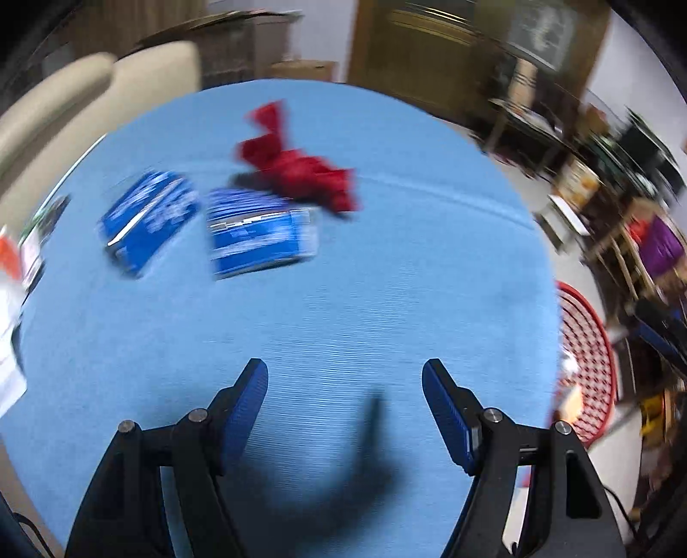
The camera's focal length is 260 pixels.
Depth estimate for the surface at (222, 403), please. (Unit: cm)

Around 7.7 centimetres.

please estimate depth for the surface at (527, 115)
(Unit: cm)

Around 129.3 centimetres.

How far away from the viewer does the surface at (354, 373) sit? (Unit: cm)

Around 16.5 centimetres.

the surface at (421, 514) further than 20 centimetres from cam

No.

